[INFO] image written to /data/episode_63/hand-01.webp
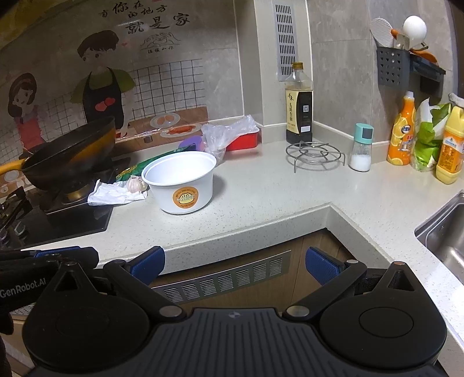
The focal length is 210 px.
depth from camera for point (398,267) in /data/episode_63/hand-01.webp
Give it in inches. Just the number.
2.9
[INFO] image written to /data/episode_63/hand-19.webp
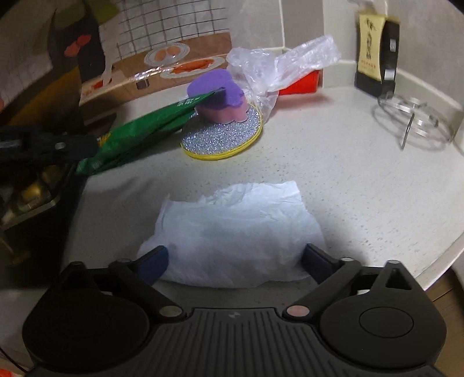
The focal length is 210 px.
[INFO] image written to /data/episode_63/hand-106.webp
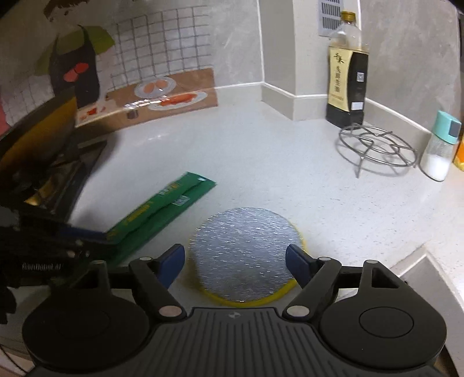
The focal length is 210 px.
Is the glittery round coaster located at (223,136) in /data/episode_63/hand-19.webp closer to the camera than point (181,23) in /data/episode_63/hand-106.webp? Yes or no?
yes
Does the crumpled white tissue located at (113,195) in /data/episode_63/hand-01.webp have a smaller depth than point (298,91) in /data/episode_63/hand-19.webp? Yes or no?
no
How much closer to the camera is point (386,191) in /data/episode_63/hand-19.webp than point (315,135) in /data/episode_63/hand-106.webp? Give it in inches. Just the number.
8.0
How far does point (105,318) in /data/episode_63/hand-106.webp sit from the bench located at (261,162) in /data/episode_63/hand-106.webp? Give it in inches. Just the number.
12.0
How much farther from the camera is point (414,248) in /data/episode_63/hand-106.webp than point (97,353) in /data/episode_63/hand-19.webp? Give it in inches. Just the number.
5.4
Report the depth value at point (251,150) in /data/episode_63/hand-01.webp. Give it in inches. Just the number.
26.0
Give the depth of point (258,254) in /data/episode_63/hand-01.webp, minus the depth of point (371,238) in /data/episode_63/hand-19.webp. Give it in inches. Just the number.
9.7
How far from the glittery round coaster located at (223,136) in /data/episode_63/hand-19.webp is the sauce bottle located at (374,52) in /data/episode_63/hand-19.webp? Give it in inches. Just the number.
13.7
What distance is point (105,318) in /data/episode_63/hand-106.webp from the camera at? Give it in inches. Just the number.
1.8
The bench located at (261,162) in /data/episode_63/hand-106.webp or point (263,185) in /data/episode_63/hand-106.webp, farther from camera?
bench located at (261,162) in /data/episode_63/hand-106.webp
